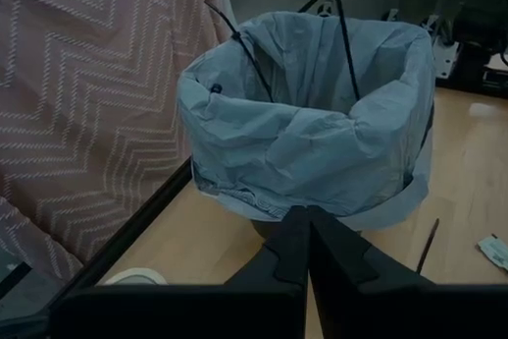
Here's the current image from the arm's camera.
<question>moving the grey bag near [330, 151] right: does that increase its distance from the gripper? Yes or no?</question>
<answer>yes</answer>
<question>From the camera's perspective, does the hand sit right or left of the thin dark stick near [349, 58]?</question>
<answer>left</answer>
<question>To reach the grey bag near [330, 151] in this image, which way should the thin dark stick near [349, 58] go vertically?</question>
<answer>down</answer>
<question>The thin dark stick near [349, 58] stays put; to reach it, must the grey bag near [330, 151] move farther from the camera or closer to it?</question>
<answer>farther</answer>
